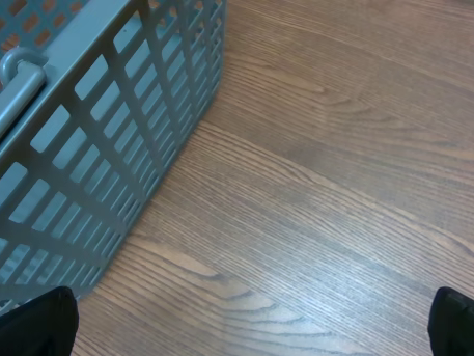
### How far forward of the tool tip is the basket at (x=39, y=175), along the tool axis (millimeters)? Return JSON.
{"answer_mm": 91}

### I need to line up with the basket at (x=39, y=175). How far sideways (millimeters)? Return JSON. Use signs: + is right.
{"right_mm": -110}

